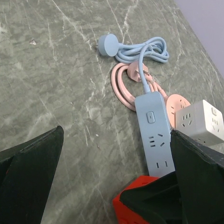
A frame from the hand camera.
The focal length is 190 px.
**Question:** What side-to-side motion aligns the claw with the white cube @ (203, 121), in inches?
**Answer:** 5.1 in to the right

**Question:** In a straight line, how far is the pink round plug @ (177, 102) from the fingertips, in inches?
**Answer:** ~9.8 in

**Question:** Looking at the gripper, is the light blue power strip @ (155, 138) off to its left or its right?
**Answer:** right

